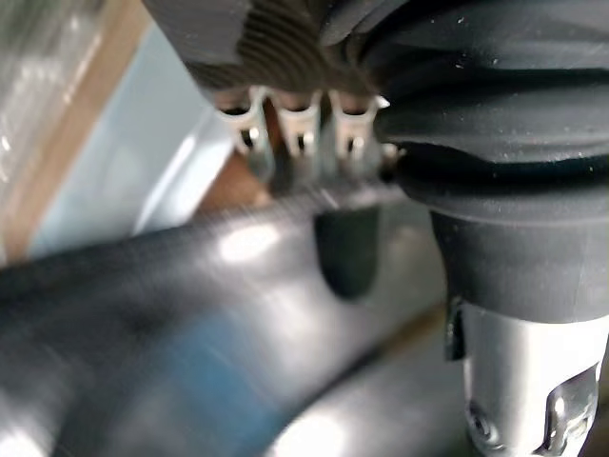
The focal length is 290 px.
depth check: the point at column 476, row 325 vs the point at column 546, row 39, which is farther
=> point at column 476, row 325
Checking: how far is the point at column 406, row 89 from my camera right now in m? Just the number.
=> 0.07
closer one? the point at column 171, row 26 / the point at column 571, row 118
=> point at column 571, row 118
